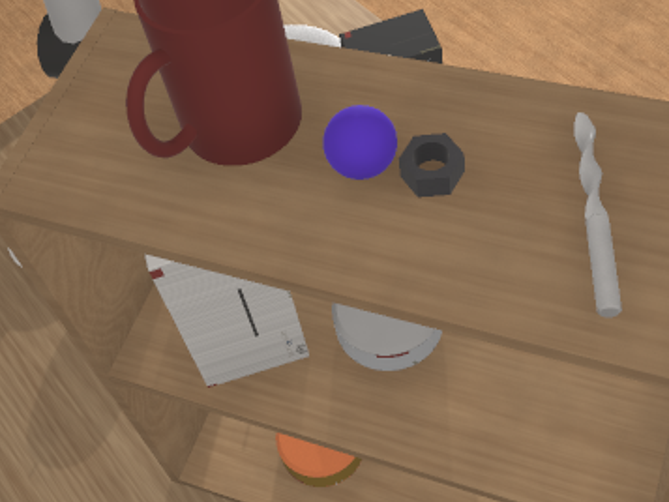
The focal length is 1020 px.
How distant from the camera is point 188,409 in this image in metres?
1.002

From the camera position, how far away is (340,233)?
0.585m

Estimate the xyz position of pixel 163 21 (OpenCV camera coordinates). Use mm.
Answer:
(-100, -135, 592)

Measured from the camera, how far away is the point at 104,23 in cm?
70.7

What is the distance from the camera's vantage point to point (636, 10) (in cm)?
246.0

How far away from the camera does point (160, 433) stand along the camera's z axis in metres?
0.951

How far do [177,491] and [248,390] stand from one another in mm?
277

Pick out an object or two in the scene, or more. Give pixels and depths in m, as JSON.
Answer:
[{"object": "ball", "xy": [360, 141], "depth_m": 0.571}, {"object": "mug", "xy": [220, 64], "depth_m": 0.549}, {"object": "nut", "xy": [431, 152], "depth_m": 0.599}]

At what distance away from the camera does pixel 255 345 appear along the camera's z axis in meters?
0.774

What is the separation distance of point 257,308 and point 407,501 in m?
0.341

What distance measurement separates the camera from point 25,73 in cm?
261.0

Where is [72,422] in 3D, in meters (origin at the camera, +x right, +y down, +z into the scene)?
(-0.283, 0.185, 1.082)

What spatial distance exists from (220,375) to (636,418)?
0.311 meters

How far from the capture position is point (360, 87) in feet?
2.114

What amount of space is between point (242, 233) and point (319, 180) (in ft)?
0.185
